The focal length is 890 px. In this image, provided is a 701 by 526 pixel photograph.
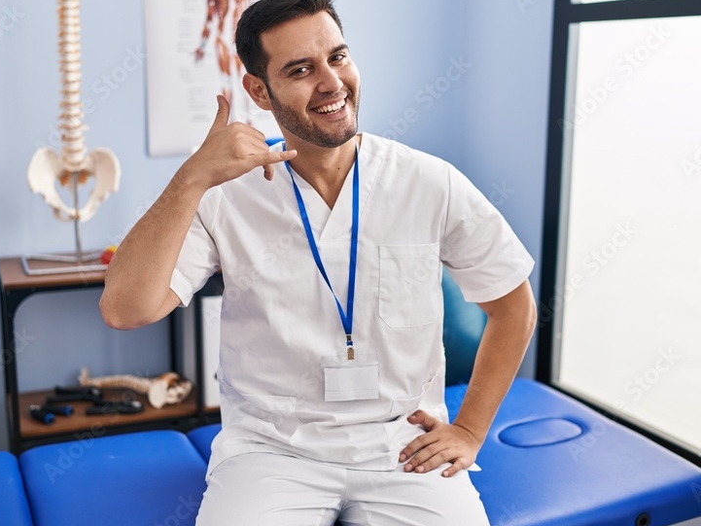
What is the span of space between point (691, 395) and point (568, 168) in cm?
87

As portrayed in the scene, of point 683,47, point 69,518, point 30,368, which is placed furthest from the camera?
point 30,368

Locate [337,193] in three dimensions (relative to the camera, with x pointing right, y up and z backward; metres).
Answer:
(-0.03, 0.14, -1.86)

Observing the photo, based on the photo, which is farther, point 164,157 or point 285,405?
point 164,157

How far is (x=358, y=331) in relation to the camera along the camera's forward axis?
1.84 meters

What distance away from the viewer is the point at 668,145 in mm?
2636

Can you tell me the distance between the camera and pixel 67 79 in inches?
107

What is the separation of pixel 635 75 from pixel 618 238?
0.51m

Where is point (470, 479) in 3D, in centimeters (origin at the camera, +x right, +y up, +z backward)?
(25, -45, -185)

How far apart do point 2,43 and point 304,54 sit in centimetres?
150

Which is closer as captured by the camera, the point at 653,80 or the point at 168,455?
the point at 168,455

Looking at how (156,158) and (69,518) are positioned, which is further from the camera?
(156,158)

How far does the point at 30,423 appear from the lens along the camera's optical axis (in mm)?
2779

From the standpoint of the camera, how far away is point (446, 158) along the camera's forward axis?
3.53 meters

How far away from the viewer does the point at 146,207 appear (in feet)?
10.2

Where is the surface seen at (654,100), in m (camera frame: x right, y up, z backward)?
(0.92, 0.49, -2.68)

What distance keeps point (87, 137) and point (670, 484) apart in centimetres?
212

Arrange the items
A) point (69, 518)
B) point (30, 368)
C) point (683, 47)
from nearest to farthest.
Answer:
point (69, 518) < point (683, 47) < point (30, 368)

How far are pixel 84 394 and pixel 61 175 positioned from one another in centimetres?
73

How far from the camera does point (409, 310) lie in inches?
73.0

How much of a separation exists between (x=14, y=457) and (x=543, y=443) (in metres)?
1.23

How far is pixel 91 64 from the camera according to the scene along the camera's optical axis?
2959 mm

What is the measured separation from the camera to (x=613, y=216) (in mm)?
2893
